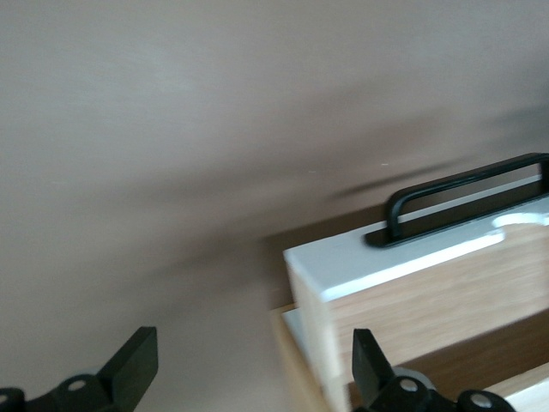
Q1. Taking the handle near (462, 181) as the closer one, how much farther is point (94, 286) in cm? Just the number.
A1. 7.4

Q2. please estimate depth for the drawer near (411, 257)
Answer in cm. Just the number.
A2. 24.0

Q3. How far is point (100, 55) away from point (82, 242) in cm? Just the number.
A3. 18.1

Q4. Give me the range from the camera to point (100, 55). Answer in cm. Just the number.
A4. 30.0

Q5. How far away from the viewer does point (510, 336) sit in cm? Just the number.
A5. 32.8

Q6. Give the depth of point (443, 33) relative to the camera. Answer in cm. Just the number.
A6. 39.0

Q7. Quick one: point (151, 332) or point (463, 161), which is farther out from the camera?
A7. point (463, 161)

